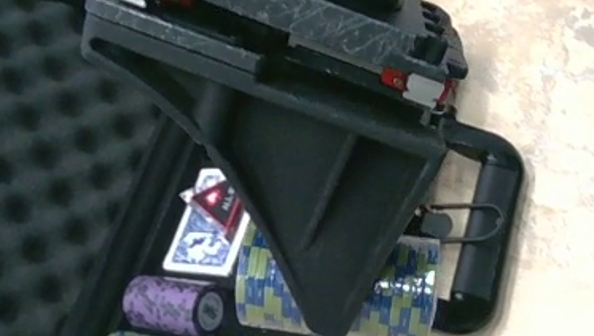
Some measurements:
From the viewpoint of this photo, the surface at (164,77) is 19 centimetres away.
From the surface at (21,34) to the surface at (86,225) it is 18 centimetres.
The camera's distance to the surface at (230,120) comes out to 19 centimetres.
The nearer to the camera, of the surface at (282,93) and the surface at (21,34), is the surface at (282,93).
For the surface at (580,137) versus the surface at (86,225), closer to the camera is the surface at (580,137).
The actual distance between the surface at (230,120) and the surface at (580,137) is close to 32 centimetres.
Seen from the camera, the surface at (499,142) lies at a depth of 44 centimetres.
